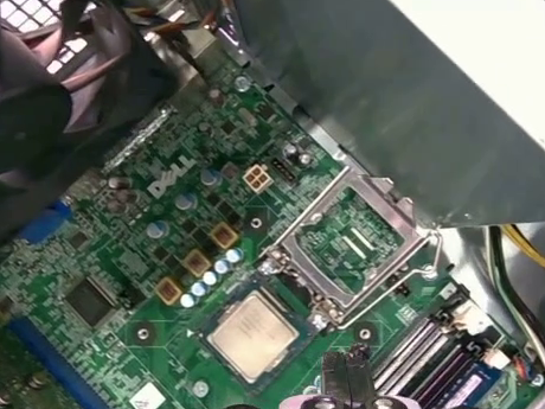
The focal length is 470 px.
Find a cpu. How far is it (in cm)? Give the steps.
Position in the image: (252, 333)
Edges: (229, 308), (281, 360)
Size in pixels = sqrt((281 - 229)^2 + (360 - 308)^2) = 74 px
Real size: about 3.4 cm
Distance = focal length * real size / size in pixels = 470 * 3.4 / 74 = 21.6 cm
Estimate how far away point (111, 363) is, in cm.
22.1
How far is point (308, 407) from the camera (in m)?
0.103
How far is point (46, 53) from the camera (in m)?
0.136
